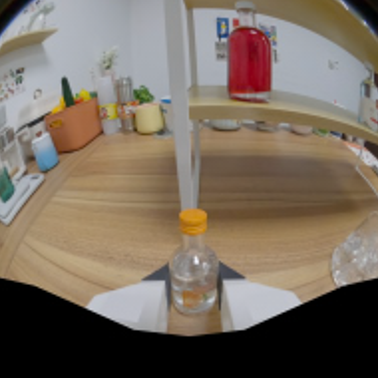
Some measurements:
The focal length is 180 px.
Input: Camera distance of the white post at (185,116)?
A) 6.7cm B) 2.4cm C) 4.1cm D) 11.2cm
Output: D)
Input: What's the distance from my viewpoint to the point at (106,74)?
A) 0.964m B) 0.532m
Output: A)
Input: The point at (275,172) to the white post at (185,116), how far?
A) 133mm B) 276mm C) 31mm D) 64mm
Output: B)
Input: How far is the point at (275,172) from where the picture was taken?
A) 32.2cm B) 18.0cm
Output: A)
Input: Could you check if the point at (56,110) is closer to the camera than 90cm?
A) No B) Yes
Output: B)
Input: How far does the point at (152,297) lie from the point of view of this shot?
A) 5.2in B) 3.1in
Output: B)
